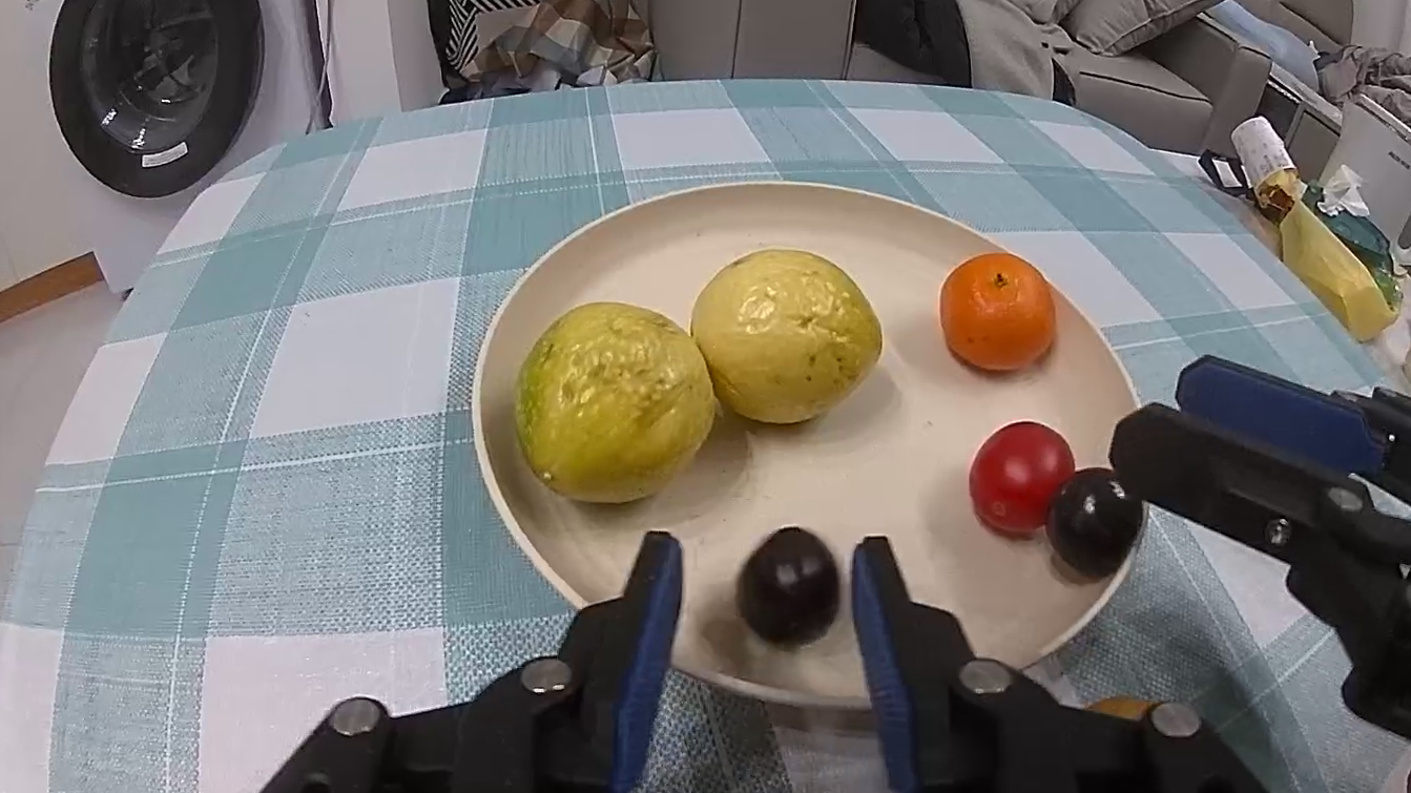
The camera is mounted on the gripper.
If a banner gradually covered the image from the bottom up, which of the small dark purple round fruit at pixel <786, 587> or the large green-yellow bumpy fruit at pixel <611, 388> would be hidden first?
Answer:
the small dark purple round fruit
To drag a selection box from the center of the small dark purple round fruit at pixel <786, 587> to the center of the large green-yellow bumpy fruit at pixel <611, 388> in top-origin pixel coordinates, would the y displacement be positive or negative?
Answer:
negative
